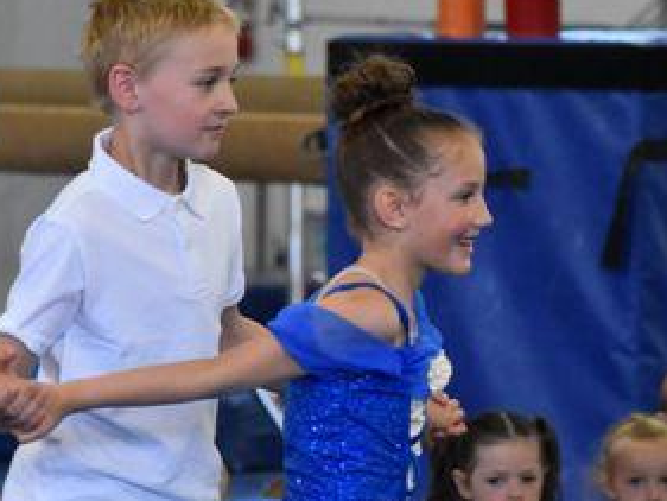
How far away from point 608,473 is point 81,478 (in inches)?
101

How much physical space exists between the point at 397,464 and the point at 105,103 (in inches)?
23.5

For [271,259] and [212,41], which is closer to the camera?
[212,41]

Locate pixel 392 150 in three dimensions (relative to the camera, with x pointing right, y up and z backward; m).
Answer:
(0.07, 0.13, -5.71)

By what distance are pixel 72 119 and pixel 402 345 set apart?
5104 millimetres

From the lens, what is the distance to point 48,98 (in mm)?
13207

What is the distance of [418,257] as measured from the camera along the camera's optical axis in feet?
18.8

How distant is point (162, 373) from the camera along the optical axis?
5.33 metres

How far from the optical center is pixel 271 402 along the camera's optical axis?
11625 millimetres

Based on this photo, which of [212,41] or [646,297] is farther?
[646,297]

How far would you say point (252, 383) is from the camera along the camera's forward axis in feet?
18.0

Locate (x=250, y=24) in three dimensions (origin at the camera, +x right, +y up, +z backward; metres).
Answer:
(-0.34, 0.92, -18.51)

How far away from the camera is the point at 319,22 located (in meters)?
18.5

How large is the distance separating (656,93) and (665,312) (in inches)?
17.7

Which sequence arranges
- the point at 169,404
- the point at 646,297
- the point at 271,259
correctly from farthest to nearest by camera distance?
the point at 271,259, the point at 646,297, the point at 169,404

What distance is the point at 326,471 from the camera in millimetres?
5597

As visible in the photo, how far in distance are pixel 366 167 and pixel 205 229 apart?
0.22 meters

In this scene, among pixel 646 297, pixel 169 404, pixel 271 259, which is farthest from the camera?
pixel 271 259

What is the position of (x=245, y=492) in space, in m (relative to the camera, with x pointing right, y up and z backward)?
(-0.23, -0.63, -11.68)

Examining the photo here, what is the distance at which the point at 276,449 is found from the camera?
40.9 feet

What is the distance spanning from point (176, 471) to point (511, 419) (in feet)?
7.10

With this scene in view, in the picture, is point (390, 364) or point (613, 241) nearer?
point (390, 364)

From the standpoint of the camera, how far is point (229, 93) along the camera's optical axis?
5.73m
